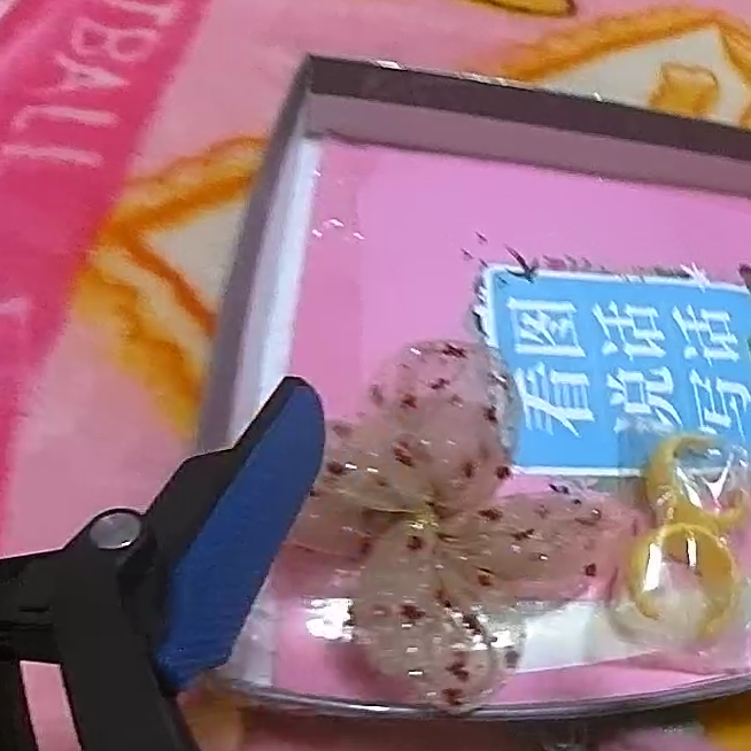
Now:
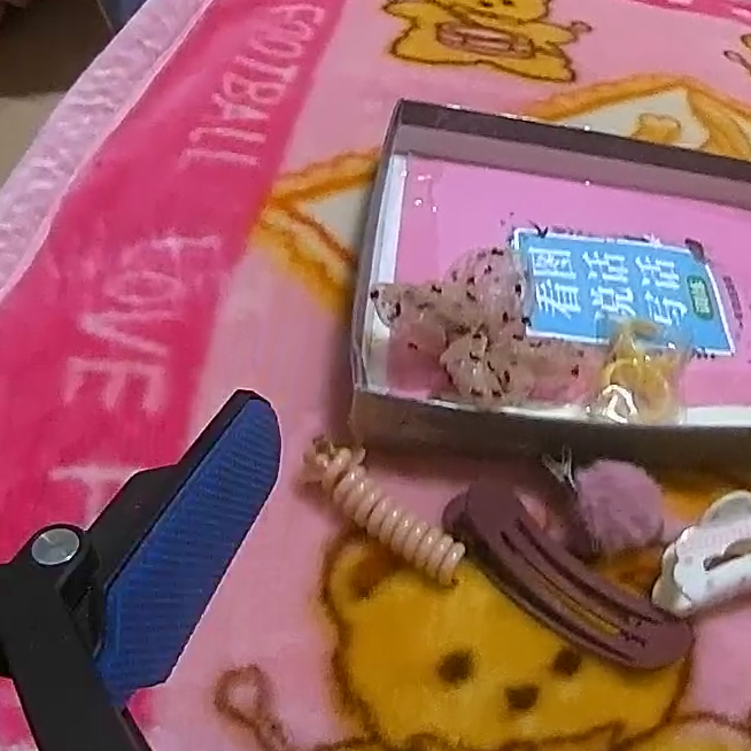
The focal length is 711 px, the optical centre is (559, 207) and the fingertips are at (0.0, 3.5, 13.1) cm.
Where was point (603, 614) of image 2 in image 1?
out of view
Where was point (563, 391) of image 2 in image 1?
[568, 592]
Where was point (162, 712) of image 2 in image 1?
out of view
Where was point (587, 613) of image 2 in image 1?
out of view
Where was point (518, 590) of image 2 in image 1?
out of view
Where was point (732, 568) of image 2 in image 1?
out of view
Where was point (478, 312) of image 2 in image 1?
[421, 480]
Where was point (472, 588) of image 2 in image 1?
out of view
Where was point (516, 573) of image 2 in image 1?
out of view
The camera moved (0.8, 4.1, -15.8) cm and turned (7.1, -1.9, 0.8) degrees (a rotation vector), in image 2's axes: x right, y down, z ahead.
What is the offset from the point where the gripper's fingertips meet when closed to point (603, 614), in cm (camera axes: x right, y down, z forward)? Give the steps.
In image 1: out of view, so can't triangulate
Estimated depth ≈ 23.8 cm
Right of the camera ≈ 1.7 cm
Down from the camera ≈ 15.5 cm
From the fingertips = (right, down, depth) - fingertips = (1.7, 15.5, 23.8) - (0.0, 3.5, 13.1) = (1.7, 12.0, 10.7) cm
Between the fingers? no
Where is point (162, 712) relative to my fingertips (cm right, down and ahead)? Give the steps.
In image 1: out of view, so can't triangulate
Estimated depth ≈ 16.4 cm
Right of the camera ≈ -13.3 cm
Down from the camera ≈ 16.9 cm
From the fingertips = (right, down, depth) - fingertips = (-13.3, 16.9, 16.4) - (0.0, 3.5, 13.1) = (-13.3, 13.4, 3.3) cm
Between the fingers? no
